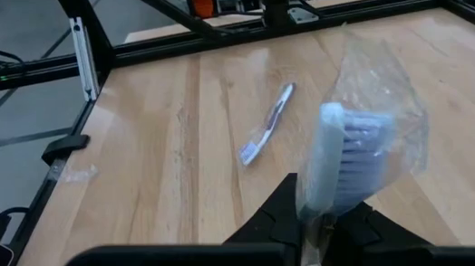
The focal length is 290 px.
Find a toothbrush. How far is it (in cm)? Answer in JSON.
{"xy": [354, 133], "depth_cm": 7.0}
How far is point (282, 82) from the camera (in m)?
0.485
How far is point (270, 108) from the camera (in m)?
0.436
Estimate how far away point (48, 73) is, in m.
0.575
